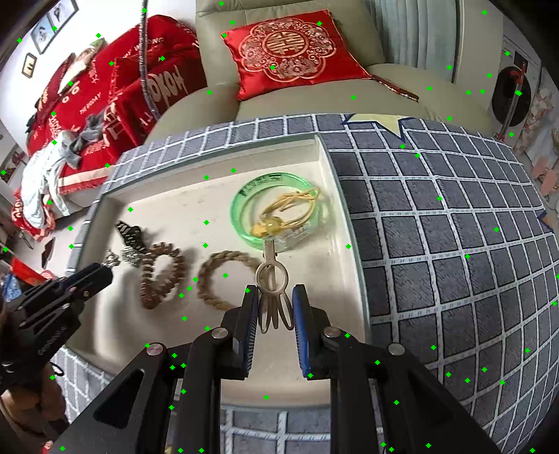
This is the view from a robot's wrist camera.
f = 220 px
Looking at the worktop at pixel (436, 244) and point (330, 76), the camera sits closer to the worktop at pixel (436, 244).
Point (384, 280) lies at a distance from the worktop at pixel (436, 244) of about 62 mm.
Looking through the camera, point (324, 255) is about 160 mm away.
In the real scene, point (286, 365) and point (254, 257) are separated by 85 mm, point to point.
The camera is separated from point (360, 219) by 170 mm.
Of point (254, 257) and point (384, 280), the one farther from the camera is point (254, 257).
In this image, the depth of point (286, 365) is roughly 127 mm.
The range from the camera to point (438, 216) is 154 mm.
